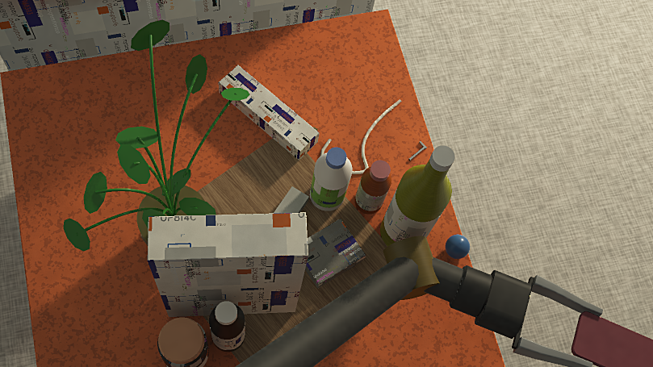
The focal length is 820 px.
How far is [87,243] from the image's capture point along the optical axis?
106.6 centimetres

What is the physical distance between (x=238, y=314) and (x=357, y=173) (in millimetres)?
355

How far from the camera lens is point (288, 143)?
1348mm

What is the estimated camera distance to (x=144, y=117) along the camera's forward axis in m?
1.380

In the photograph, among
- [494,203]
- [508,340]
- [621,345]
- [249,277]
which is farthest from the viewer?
[494,203]

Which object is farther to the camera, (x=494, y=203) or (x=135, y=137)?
(x=494, y=203)

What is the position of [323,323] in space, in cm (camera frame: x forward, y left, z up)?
(99.8, 0.4, -17.0)

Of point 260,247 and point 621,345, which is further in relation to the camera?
point 621,345

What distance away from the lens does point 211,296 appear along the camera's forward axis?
115.5 cm

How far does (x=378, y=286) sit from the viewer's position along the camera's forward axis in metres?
1.097

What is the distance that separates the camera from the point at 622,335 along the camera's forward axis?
1.198m

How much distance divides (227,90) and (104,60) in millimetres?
359

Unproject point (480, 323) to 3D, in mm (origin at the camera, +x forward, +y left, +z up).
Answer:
(1182, -223, -203)

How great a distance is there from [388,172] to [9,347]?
42.00 inches

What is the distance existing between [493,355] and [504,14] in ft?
4.200

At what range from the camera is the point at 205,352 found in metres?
1.175

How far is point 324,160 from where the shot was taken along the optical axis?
1233mm
